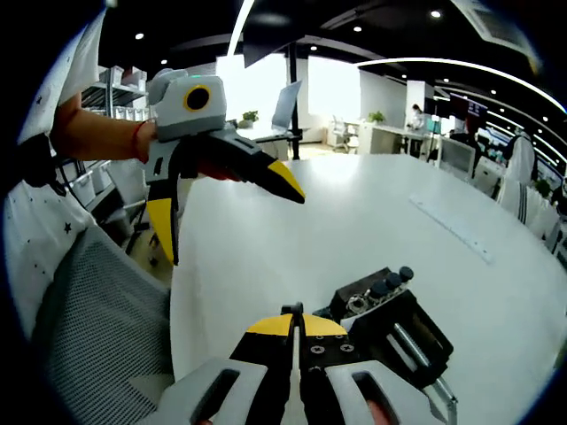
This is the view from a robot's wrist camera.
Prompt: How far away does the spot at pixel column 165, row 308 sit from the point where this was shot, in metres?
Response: about 0.215m

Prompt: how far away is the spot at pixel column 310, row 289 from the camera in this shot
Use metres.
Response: about 0.242m

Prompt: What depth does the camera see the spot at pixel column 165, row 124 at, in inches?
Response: about 5.0in

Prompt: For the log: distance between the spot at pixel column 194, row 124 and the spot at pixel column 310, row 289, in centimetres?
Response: about 24.3cm

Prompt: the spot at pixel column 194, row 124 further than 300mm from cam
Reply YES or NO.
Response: NO

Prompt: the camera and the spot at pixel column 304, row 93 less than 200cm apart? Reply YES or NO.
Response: NO

